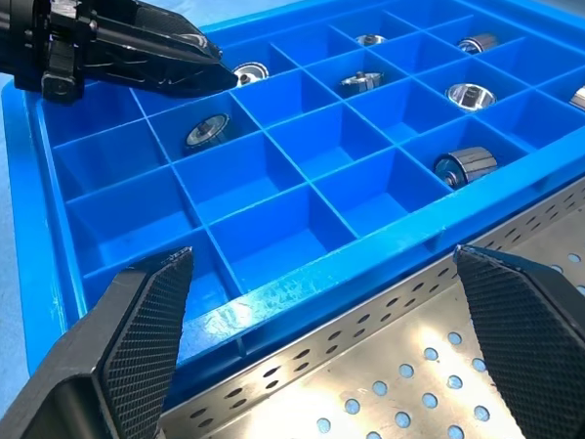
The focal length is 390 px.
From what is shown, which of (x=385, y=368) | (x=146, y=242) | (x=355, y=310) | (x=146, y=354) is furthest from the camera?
(x=146, y=242)

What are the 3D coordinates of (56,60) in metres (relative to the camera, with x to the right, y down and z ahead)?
(-0.102, -0.069, 0.162)

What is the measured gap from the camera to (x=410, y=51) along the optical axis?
322mm

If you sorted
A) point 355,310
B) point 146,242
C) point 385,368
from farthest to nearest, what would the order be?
point 146,242, point 385,368, point 355,310

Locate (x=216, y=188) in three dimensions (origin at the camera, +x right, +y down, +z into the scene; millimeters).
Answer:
(-48, -20, 243)

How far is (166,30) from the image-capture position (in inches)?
8.08

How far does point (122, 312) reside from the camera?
6.7cm

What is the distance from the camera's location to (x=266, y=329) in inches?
5.75

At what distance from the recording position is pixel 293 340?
150 mm

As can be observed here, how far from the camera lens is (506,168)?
0.19m

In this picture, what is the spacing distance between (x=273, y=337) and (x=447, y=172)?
0.474 feet

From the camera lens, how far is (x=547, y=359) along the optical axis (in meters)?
0.07

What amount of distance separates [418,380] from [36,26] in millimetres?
231

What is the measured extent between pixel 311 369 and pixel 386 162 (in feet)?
0.40

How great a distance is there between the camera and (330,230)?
0.676 ft

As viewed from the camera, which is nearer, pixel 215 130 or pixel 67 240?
pixel 67 240

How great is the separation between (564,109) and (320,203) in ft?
0.58

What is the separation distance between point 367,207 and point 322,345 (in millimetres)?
102

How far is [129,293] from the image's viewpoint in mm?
72

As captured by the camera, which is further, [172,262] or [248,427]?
[248,427]

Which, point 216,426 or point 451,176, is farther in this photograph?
point 451,176

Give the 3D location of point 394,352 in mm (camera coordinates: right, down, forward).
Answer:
(50, 66, 194)
